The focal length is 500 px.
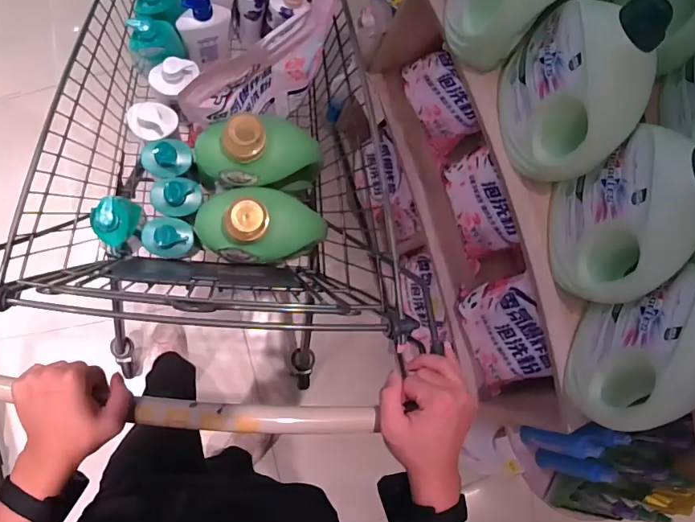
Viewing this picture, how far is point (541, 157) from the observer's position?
0.67 m

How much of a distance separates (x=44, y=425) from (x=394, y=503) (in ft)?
1.10

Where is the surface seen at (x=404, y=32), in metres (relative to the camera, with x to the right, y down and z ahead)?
(0.132, -0.447, 0.917)

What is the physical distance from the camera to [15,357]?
1.22 m

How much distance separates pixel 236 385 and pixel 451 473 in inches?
40.88

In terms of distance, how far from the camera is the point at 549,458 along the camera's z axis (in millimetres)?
877

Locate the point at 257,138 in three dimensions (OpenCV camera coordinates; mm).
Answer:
(-123, -168, 658)

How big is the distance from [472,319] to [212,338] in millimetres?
754

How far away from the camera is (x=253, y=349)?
4.580ft

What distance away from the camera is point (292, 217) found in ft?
2.35

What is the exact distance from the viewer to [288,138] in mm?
725

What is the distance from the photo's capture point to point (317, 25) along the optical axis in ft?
2.21

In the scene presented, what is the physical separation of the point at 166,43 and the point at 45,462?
70.7 centimetres

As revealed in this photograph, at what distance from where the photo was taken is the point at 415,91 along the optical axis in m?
1.05

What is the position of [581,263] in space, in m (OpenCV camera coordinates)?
(0.341, 0.013, 0.656)

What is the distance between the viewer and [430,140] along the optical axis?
1.06 meters

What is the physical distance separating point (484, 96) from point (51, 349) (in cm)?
124.6
